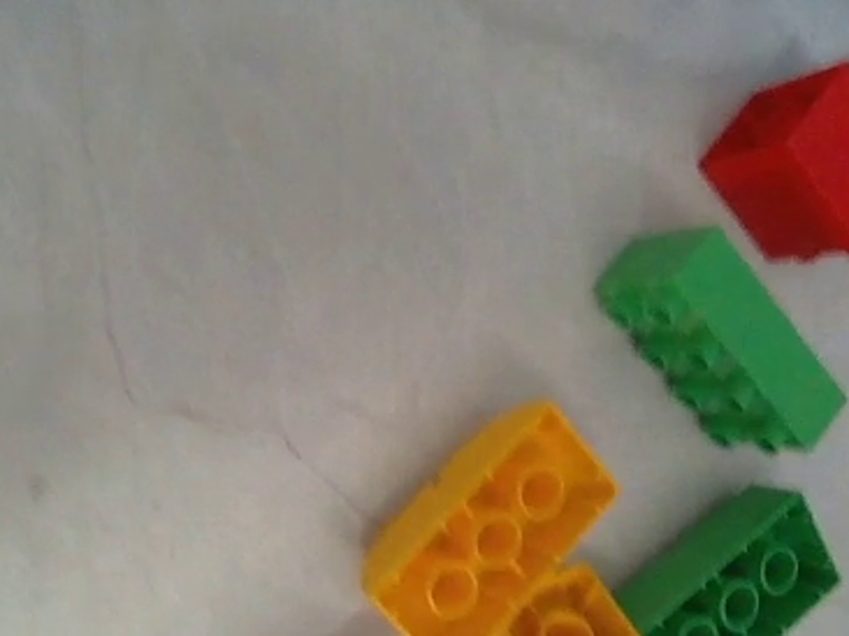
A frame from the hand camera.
Query: Suppose the green brick at 683,293 gets flicked horizontally so it crosses the whole picture before leaving. Does it go left or right?
1. right 2. left
Result: 2
Query: With x growing to the right, is centre_x minus the green brick at 683,293's x less than zero?
1. no 2. yes
Result: 2
